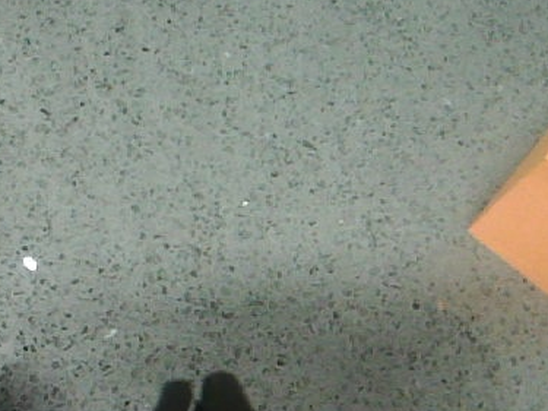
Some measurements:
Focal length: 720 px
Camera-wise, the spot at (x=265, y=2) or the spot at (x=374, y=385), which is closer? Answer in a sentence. When the spot at (x=265, y=2) and the spot at (x=374, y=385) are compared by distance to the camera, the closer is the spot at (x=374, y=385).
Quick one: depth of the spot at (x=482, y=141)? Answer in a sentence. The z-distance from the camera to the spot at (x=482, y=141) is 30.5cm.
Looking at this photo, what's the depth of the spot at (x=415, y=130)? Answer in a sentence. The estimated depth of the spot at (x=415, y=130) from the camera is 30.2cm.
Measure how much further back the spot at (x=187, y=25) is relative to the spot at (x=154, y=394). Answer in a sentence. The camera's distance to the spot at (x=187, y=25) is greater than its distance to the spot at (x=154, y=394) by 6.3cm.
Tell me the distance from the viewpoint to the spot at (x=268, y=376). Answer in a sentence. The distance between the lens and the spot at (x=268, y=376) is 25.2cm.
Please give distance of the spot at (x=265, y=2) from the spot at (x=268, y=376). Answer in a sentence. The direct distance between the spot at (x=265, y=2) and the spot at (x=268, y=376) works out to 16.1cm.
